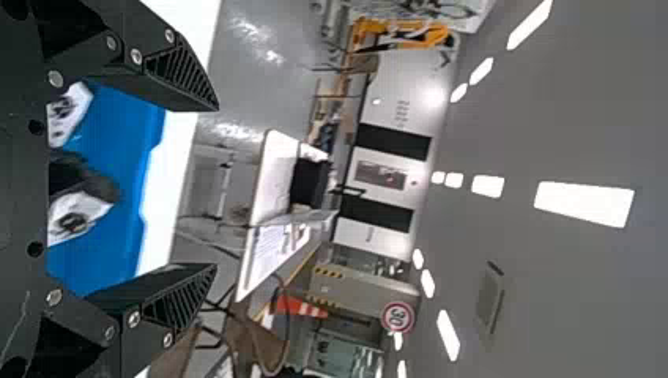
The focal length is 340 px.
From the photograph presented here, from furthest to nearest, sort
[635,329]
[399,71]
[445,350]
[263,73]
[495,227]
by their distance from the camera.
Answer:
[399,71]
[445,350]
[495,227]
[263,73]
[635,329]

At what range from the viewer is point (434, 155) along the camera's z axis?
29.138 ft

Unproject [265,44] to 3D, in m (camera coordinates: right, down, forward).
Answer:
(-0.569, -1.172, 2.791)

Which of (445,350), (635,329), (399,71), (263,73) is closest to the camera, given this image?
(635,329)

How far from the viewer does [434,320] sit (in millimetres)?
6094

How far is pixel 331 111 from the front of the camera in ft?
17.93

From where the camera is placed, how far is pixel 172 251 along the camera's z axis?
205.4 cm

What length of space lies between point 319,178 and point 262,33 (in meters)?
1.77

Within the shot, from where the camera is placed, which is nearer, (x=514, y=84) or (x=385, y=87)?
(x=514, y=84)

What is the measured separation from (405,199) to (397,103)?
2504 millimetres

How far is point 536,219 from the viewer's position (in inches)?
132.97

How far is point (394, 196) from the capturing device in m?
9.06

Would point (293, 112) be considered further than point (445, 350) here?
No

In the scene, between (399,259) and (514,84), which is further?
(399,259)

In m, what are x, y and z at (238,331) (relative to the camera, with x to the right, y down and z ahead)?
(-0.562, 0.845, 1.985)

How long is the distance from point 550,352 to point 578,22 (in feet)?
10.30

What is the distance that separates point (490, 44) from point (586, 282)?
17.574 ft

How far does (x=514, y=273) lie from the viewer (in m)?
3.56

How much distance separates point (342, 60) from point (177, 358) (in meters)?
4.85

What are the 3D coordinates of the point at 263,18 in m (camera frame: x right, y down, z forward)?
(-0.557, -1.333, 2.667)

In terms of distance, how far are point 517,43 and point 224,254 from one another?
5011 millimetres

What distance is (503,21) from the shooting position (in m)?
5.93

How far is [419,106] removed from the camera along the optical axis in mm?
8628
